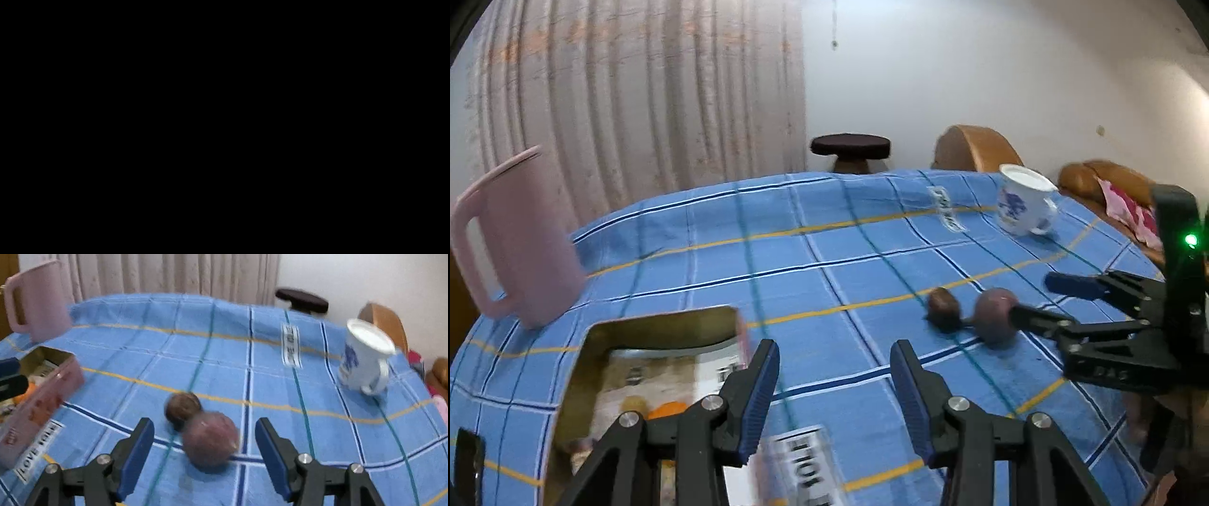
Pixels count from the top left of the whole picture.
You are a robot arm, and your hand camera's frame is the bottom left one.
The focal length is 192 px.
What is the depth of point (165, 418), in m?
0.21
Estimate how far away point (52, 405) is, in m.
0.20
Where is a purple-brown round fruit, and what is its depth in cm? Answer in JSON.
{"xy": [210, 444], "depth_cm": 14.5}
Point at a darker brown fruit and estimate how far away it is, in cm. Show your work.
Position in the image: (183, 408)
Opposite edges: (168, 420), (195, 394)
Size in pixels = sqrt((195 - 168)^2 + (420 - 394)^2) = 37 px
Physical size: about 4.1 cm
Distance from the camera = focal length * physical size / size in pixels = 192 * 4.1 / 37 = 21.3 cm
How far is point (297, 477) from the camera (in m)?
0.06
